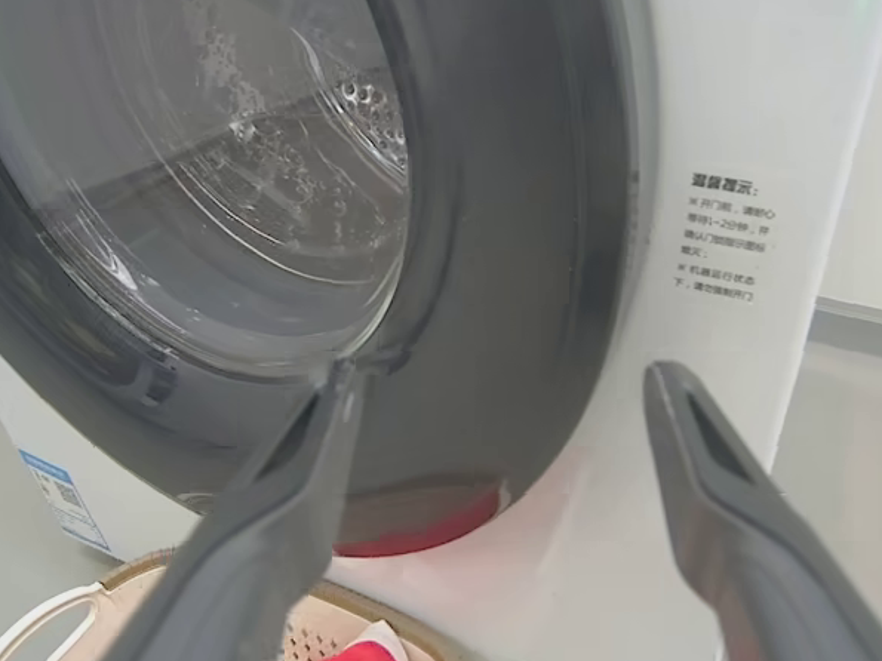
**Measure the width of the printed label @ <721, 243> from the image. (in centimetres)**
Approx. 2.9 cm

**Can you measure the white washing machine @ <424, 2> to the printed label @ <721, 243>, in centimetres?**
Approx. 12.4 cm

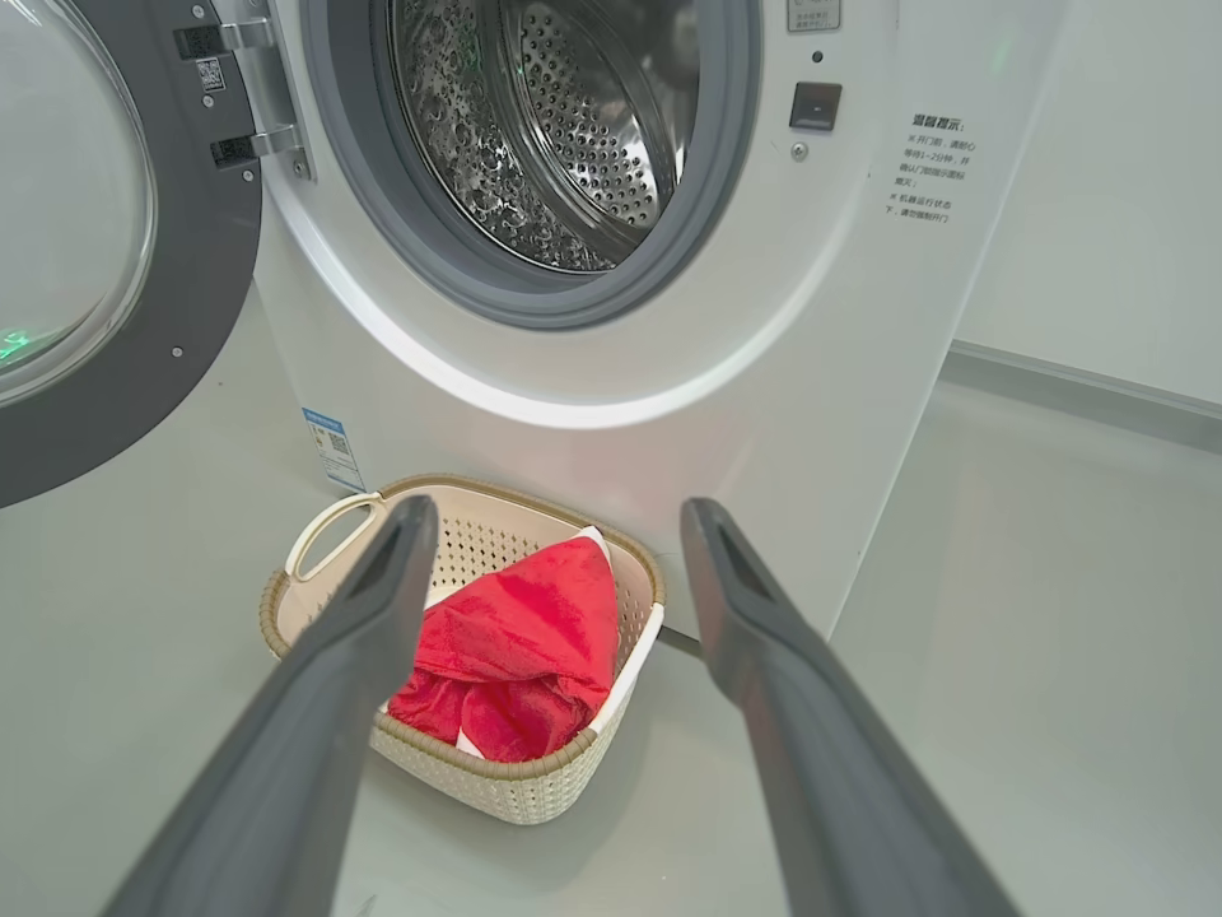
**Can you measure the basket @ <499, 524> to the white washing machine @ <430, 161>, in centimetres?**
Approx. 29.0 cm

